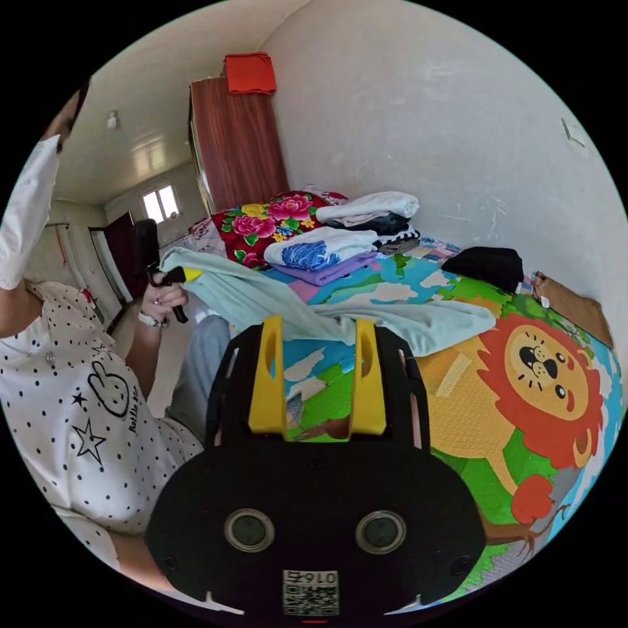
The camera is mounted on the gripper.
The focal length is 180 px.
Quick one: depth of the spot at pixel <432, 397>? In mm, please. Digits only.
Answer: 273
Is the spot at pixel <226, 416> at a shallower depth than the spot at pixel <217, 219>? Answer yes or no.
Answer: Yes.
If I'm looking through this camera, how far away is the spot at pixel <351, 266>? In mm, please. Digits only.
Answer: 782
